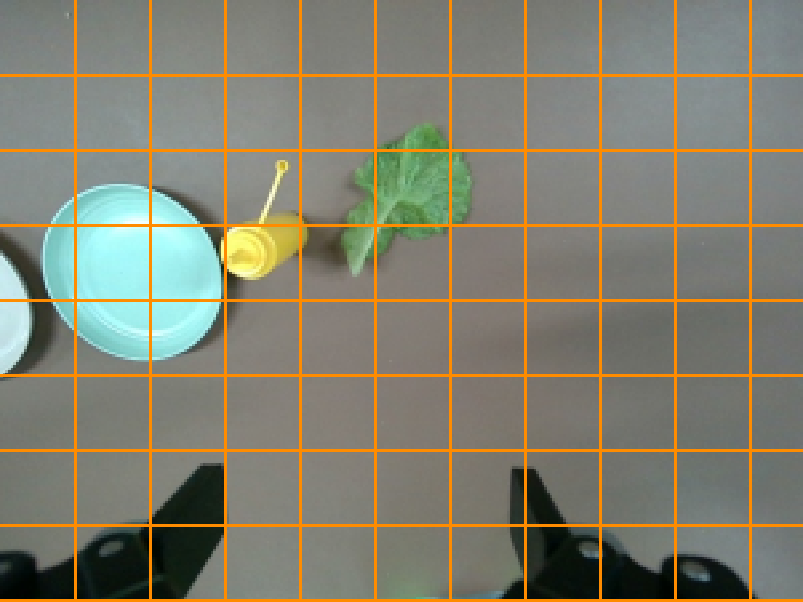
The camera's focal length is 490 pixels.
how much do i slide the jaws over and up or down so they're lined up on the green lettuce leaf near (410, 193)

Correction is 2.1 cm right and 13.3 cm up.

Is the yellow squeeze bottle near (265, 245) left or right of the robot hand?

That's left.

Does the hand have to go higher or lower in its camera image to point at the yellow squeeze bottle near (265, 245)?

It has to go up to point at the yellow squeeze bottle near (265, 245).

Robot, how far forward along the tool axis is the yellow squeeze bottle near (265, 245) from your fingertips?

Roughly 25.3 cm ahead of the tips.

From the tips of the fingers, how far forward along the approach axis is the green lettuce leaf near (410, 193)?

36.5 cm.

